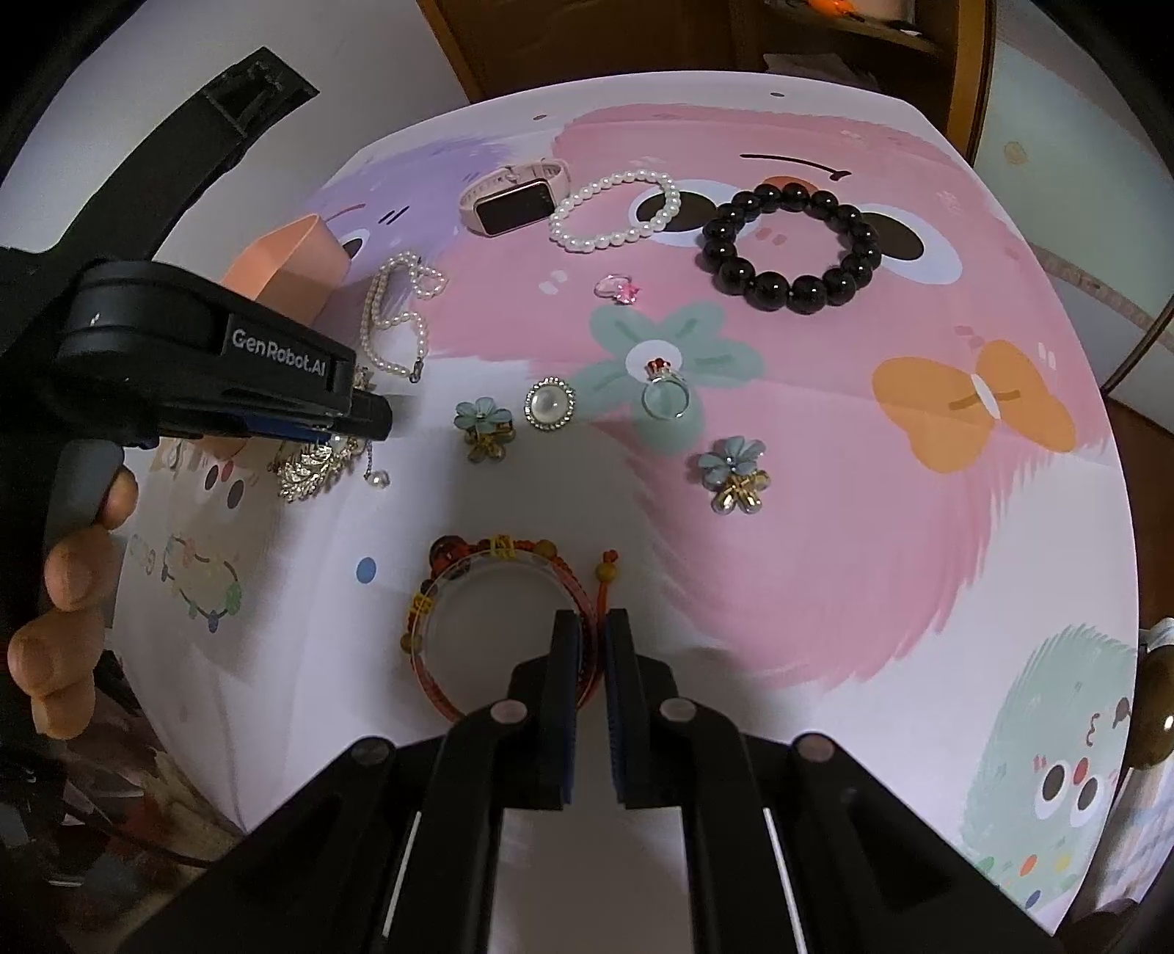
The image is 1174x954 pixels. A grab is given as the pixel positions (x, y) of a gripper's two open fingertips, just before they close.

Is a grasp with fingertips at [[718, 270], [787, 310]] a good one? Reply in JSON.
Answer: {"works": false, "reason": "too_narrow"}

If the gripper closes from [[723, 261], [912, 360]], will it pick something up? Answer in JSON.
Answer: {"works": false, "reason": "finger_hits_object"}

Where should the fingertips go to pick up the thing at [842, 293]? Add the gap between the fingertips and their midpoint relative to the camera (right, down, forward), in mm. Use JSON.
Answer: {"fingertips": [[819, 251], [900, 274]], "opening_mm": 40, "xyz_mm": [123, -110, 153]}

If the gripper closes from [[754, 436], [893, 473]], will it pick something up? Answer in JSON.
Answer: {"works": false, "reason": "slips"}

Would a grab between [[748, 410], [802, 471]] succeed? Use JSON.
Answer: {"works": false, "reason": "slips"}

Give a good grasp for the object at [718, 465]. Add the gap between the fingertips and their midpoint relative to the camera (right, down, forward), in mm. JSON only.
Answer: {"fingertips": [[694, 432], [769, 515]], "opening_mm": 37, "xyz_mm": [45, -10, 136]}

